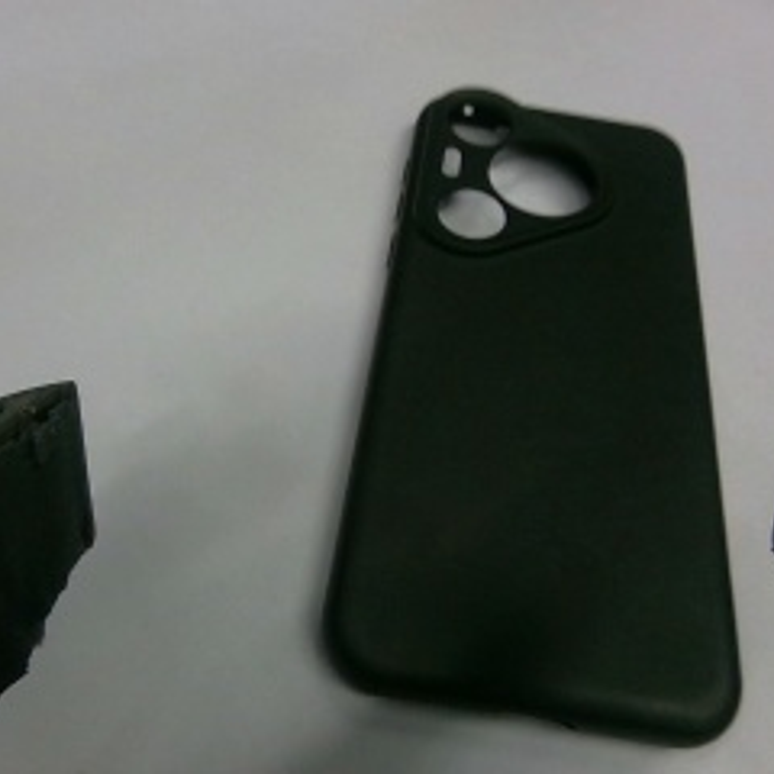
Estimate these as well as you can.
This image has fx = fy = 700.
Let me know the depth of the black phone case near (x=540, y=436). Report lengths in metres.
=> About 0.149 metres
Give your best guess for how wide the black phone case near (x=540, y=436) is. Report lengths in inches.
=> About 3.0 inches
